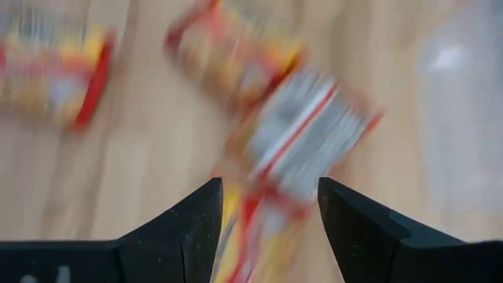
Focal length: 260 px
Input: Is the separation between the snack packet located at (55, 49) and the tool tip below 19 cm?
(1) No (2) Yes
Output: (1)
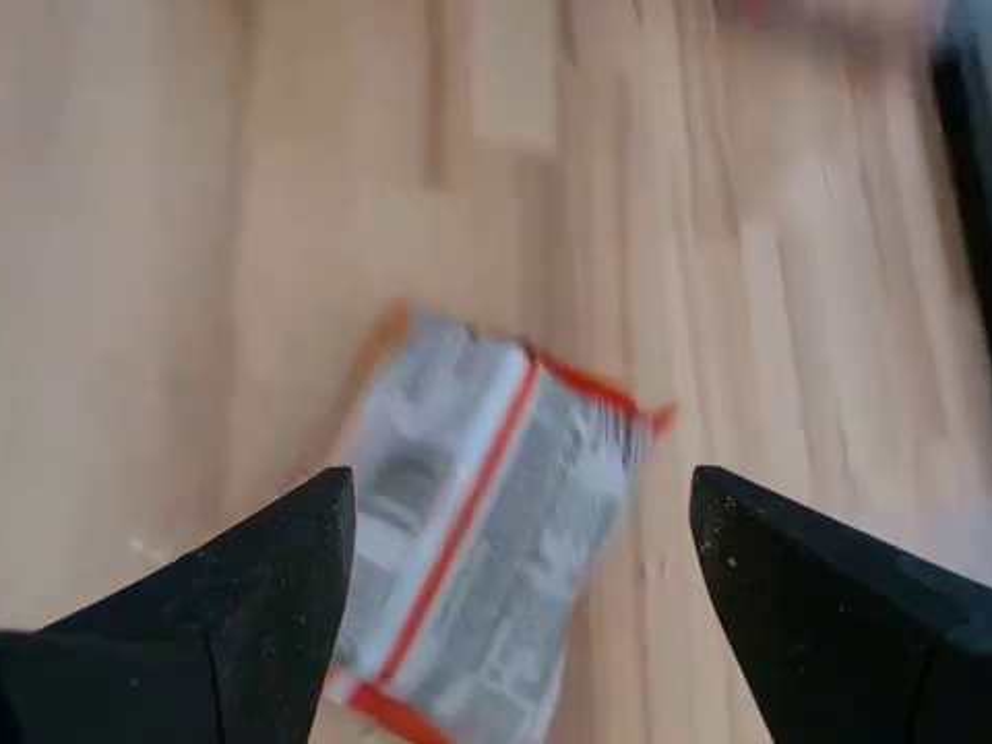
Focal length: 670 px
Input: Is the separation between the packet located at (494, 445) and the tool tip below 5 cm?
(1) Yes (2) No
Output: (2)
